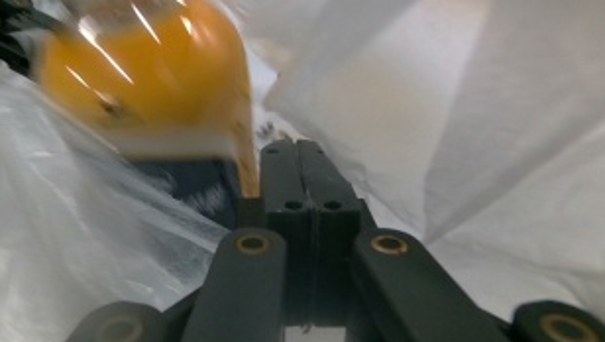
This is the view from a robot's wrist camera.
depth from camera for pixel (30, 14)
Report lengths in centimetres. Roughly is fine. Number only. 17
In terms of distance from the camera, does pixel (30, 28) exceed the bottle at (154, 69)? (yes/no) yes
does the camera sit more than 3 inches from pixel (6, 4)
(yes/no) yes
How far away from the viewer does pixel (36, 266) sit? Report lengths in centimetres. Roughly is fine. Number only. 22
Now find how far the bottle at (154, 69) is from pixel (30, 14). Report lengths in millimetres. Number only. 113
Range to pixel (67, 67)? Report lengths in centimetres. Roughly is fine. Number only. 9
